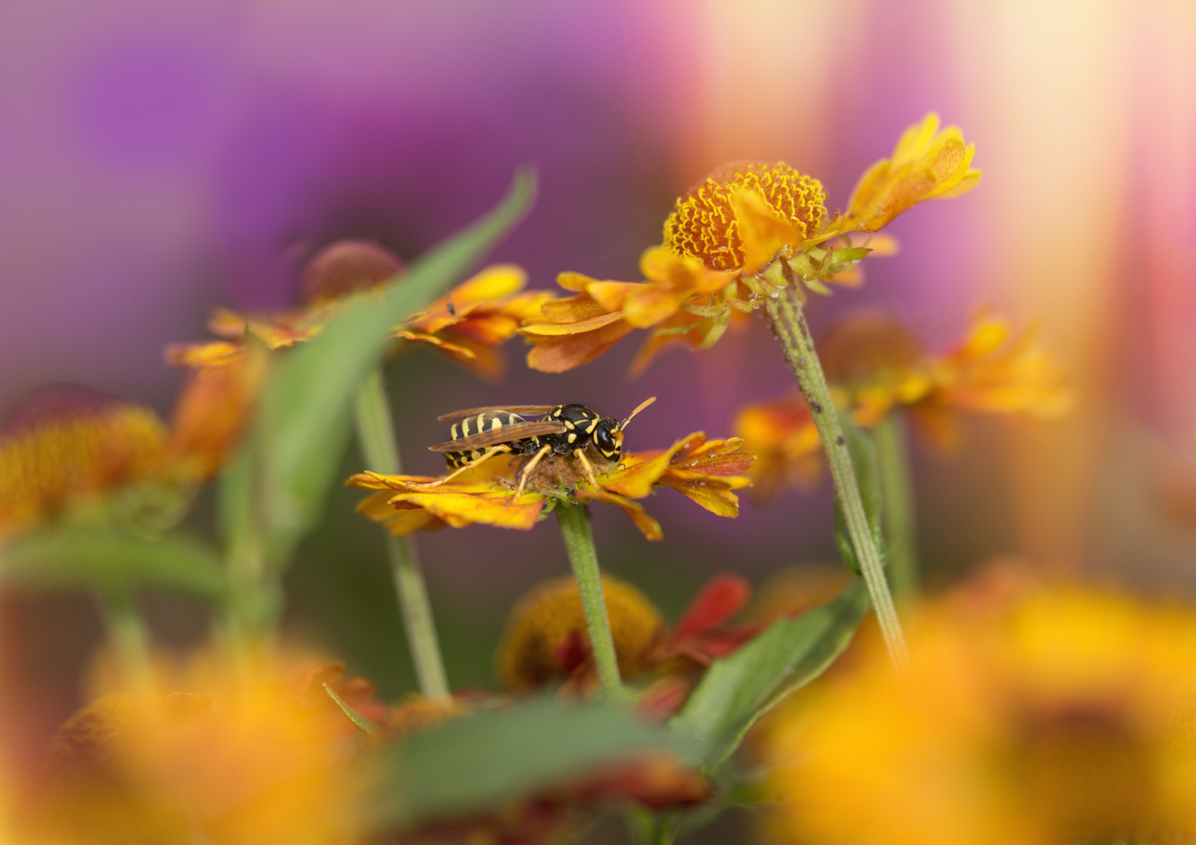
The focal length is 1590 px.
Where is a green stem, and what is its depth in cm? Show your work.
Pixel: (836, 455)
Edges: (782, 291), (904, 663)
Size in the image = √((904 − 782)² + (663 − 291)²) = 391 px
Physical size ≈ 3.4 cm
Distance from the camera = focal length × physical size / size in the image = 1590 × 3.4 / 391 = 13.8 cm
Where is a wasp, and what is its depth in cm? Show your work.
Pixel: (531, 438)
Edges: (428, 447), (656, 399)
Size in the image = √((656 − 428)² + (447 − 399)²) = 233 px
Physical size ≈ 2.4 cm
Distance from the camera = focal length × physical size / size in the image = 1590 × 2.4 / 233 = 16.4 cm
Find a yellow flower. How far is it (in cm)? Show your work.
Pixel: (743, 251)
Edges: (528, 355), (969, 147)
Size in the image = √((969 − 528)² + (355 − 147)²) = 488 px
Physical size ≈ 4.6 cm
Distance from the camera = focal length × physical size / size in the image = 1590 × 4.6 / 488 = 15.0 cm
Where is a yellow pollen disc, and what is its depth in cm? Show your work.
Pixel: (718, 216)
Edges: (665, 237), (819, 182)
Size in the image = √((819 − 665)² + (237 − 182)²) = 164 px
Physical size ≈ 1.6 cm
Distance from the camera = focal length × physical size / size in the image = 1590 × 1.6 / 164 = 15.5 cm
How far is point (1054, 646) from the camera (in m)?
0.110
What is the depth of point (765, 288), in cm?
14.7
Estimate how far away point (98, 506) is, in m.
0.184
